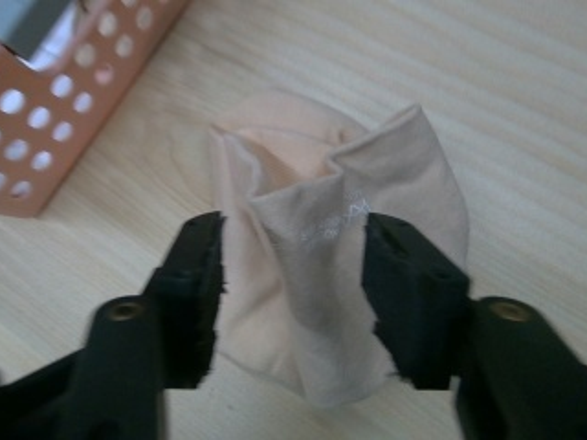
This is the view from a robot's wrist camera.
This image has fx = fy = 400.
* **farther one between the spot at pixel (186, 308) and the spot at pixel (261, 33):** the spot at pixel (261, 33)
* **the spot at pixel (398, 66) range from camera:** 0.183 m
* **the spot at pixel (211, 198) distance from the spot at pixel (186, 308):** 0.110 m
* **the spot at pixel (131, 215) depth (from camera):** 0.177 m
